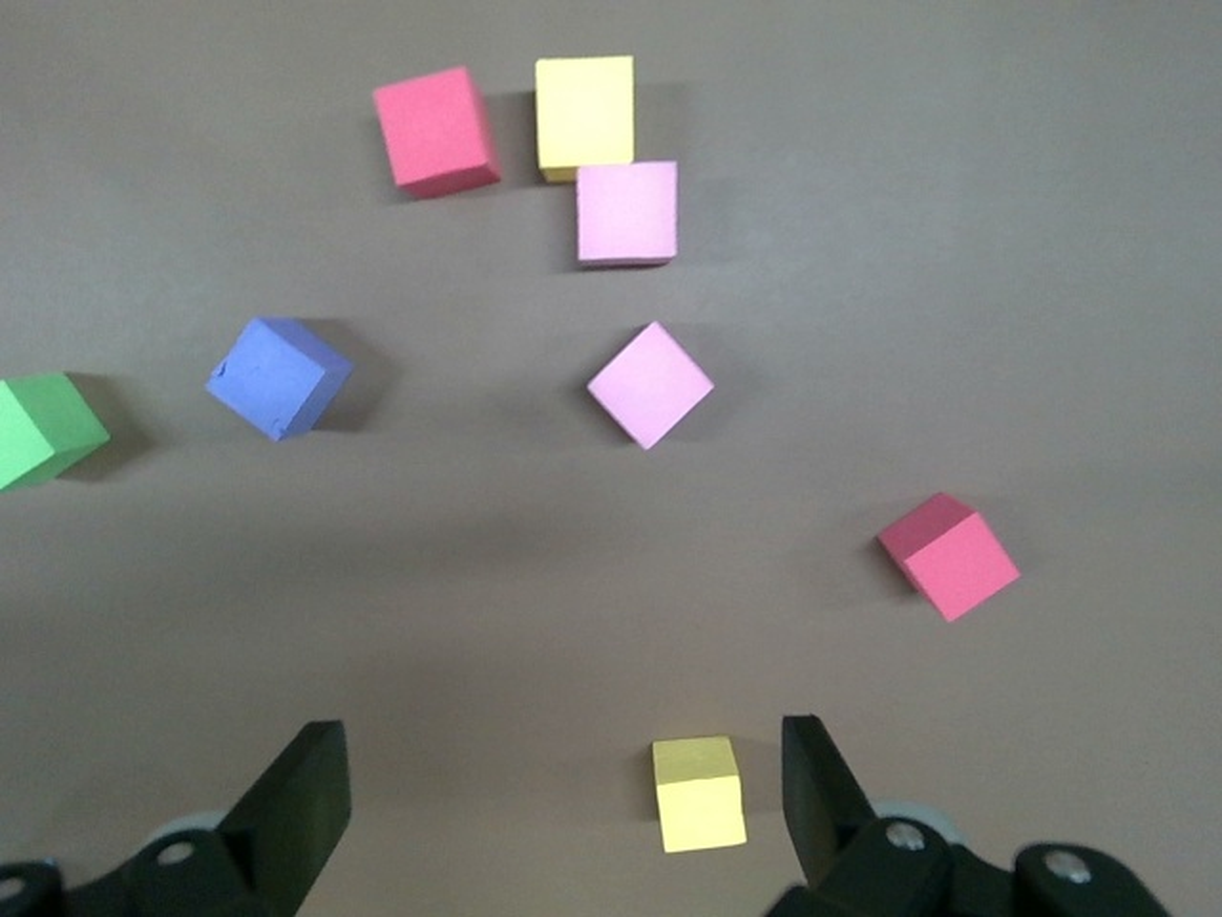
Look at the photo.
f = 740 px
The green block seen at (48,425) appears at a camera distance of 0.512 metres.
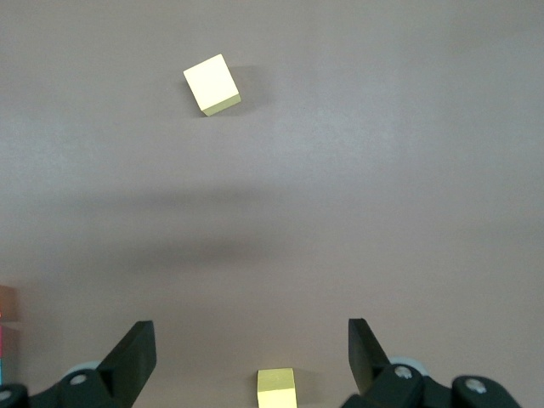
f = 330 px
The yellow cube seen at (210,81) appears at a camera distance of 0.468 metres.
